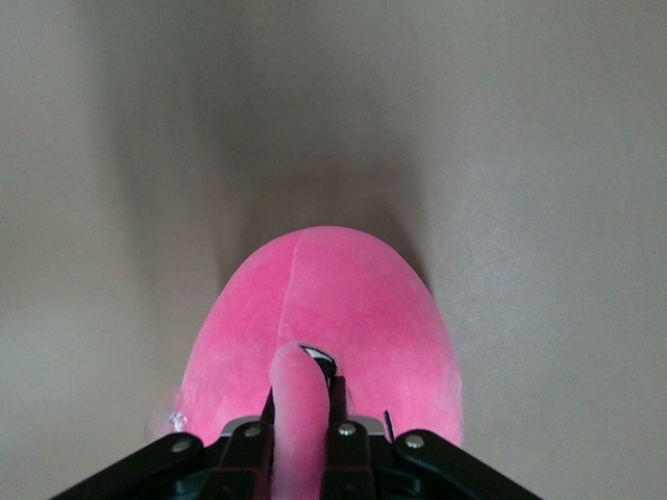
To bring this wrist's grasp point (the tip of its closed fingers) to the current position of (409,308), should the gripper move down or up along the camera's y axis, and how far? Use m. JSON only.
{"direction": "up", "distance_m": 0.033}

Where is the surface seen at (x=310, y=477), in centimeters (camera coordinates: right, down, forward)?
(-0.7, 6.0, 10.6)

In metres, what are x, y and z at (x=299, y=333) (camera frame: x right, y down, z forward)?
(-0.015, 0.034, 0.168)

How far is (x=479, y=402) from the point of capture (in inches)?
11.25

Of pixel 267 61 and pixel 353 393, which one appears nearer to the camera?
pixel 353 393

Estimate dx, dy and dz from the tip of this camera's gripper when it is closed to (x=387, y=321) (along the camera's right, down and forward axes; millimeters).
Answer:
(34, -29, 16)

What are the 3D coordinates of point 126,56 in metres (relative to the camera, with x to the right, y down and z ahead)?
(-0.159, -0.148, 0.304)

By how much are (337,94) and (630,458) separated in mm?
319

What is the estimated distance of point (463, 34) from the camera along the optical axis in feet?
0.847

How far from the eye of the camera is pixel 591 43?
24.5 cm

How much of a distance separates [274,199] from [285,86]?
80mm

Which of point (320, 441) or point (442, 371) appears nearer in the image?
point (320, 441)

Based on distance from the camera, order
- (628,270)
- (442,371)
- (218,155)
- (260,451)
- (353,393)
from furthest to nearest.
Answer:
(218,155) > (628,270) > (442,371) > (353,393) > (260,451)

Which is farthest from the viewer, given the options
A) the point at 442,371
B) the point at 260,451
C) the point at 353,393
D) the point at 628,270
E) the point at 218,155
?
the point at 218,155

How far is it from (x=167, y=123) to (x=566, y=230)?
0.964 feet

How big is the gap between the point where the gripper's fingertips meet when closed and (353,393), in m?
0.018

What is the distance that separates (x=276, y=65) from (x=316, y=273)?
0.175 meters

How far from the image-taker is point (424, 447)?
10.6 cm

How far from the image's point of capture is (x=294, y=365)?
0.138 metres

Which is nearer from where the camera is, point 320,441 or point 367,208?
point 320,441

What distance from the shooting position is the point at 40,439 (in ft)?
1.207

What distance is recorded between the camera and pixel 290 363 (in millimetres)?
139

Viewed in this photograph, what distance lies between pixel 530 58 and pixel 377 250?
0.165 m

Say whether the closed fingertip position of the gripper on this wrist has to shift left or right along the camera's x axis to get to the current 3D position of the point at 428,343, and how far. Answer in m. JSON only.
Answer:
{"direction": "right", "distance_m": 0.054}

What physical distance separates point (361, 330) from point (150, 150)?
0.234 meters

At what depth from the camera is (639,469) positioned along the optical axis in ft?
0.889

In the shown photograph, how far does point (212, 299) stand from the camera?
31.6cm
